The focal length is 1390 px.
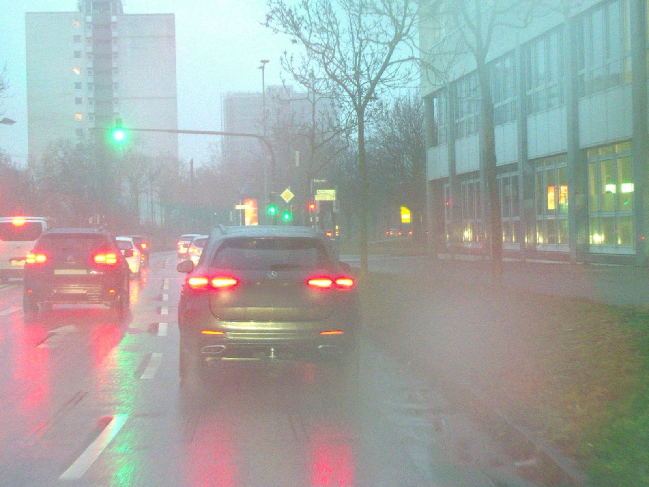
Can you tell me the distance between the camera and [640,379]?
11.2 m

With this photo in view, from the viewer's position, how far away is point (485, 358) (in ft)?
48.7

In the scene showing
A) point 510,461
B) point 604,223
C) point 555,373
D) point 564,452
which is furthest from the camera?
point 604,223

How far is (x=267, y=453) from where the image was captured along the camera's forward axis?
43.4 feet

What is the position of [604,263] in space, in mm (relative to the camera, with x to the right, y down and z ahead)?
(7301, 517, 36062)

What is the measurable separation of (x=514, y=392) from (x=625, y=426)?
2732mm

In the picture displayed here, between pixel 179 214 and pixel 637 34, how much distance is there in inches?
872

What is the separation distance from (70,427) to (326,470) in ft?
9.81

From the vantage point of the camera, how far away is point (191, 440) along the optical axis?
13.2m

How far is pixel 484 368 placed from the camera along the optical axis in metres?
14.0

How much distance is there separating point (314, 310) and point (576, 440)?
4488 millimetres

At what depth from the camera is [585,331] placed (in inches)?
619

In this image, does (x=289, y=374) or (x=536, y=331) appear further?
(x=536, y=331)

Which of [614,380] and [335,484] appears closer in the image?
[614,380]

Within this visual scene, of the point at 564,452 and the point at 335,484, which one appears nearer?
the point at 564,452

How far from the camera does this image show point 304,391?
13.3m

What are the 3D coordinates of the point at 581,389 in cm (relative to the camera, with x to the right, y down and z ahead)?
(207, 117, 1119)

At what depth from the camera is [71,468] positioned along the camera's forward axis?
9302mm

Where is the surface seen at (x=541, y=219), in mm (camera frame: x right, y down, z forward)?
(6613, -736, 42296)

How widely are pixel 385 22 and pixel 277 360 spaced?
17887 mm

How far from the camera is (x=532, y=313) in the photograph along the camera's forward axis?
1822 centimetres

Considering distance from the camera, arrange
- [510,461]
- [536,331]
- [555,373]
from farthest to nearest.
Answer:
[536,331]
[555,373]
[510,461]

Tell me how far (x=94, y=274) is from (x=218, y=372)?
12316 millimetres
